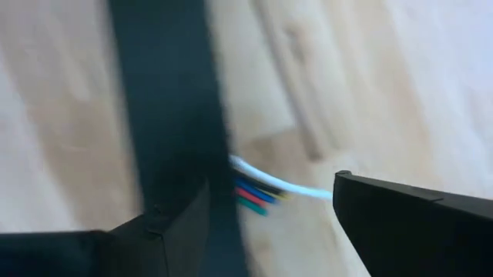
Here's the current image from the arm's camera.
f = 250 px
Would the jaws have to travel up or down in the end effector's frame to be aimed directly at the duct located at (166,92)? Up.
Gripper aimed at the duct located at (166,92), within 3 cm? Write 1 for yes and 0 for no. 0
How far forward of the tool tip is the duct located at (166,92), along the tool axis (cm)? Approx. 6.8 cm.
